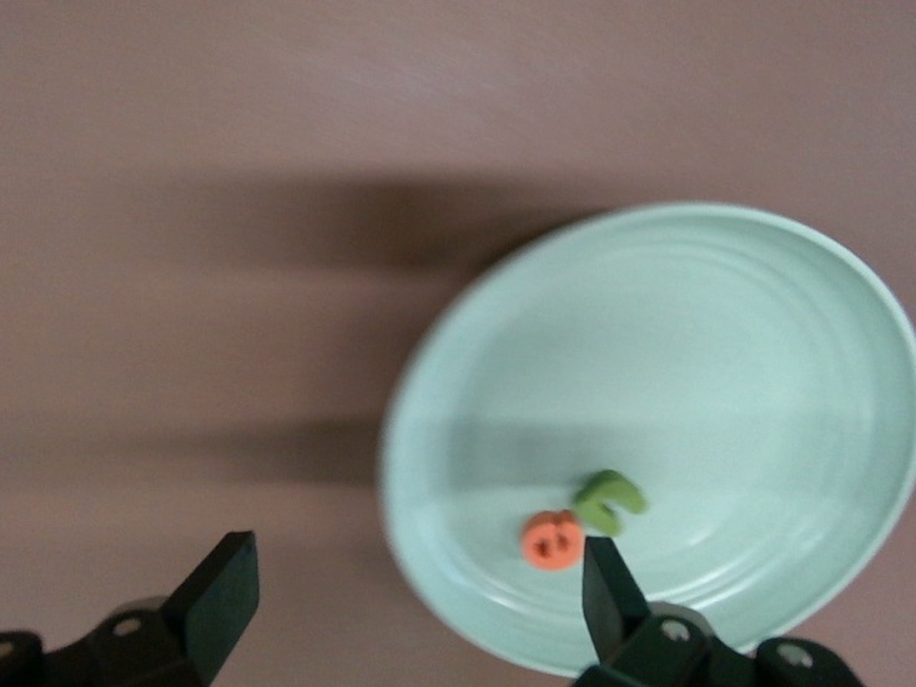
Prompt: wrist camera vertical offset from the gripper axis to the green plate at (714, 329)
Give it in mm. Number only. Use signs: + is up.
Response: 60

Prompt: In the direction the fingers point, how far is the green plate at (714, 329) ahead of the jaws? Give it in mm. Number only.
Response: 48

Prompt: Estimate the left/right move needed to align the gripper with the green plate at (714, 329). Give it in mm. Number only. Use signs: + is right.
Response: 106

